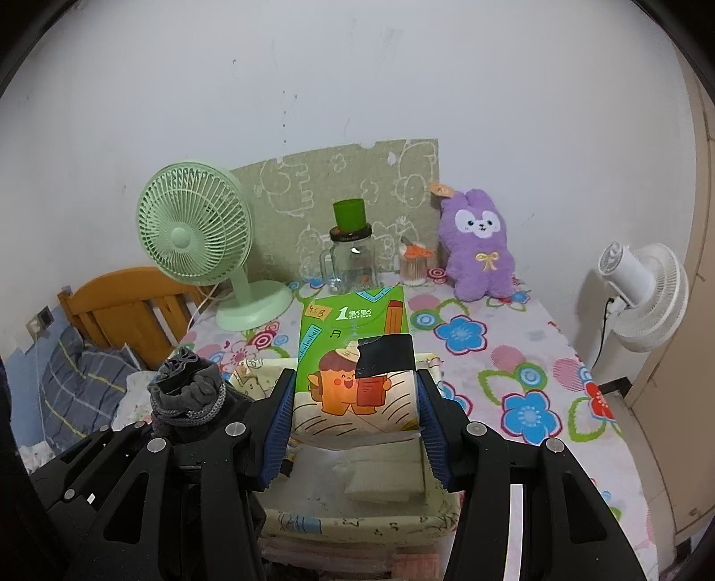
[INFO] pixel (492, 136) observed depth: 17 in.
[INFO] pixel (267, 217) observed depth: 22 in.
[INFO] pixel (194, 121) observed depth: 17 in.
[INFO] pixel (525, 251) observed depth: 22 in.
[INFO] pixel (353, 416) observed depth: 4 in.
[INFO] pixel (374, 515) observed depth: 8 in.
